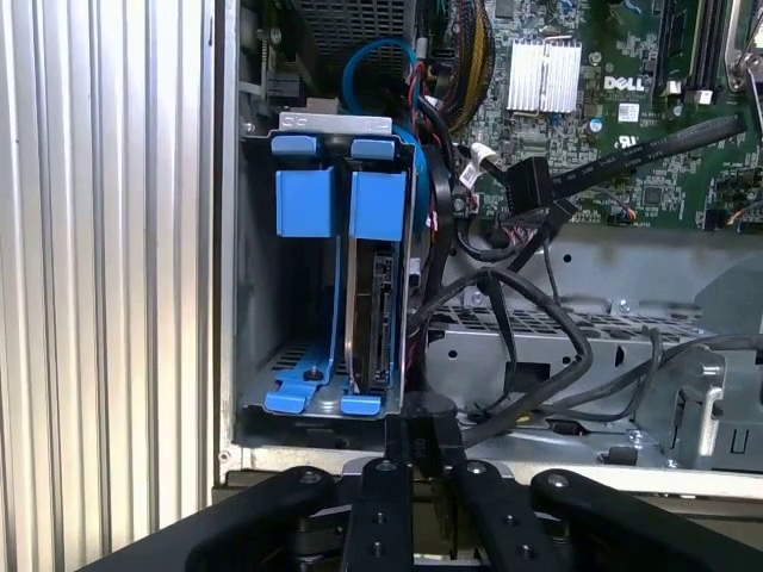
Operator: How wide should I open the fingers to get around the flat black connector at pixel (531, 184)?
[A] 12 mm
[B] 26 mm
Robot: [A] 12 mm
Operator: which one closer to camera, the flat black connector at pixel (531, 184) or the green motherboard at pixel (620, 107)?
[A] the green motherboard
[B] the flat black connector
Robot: [B] the flat black connector
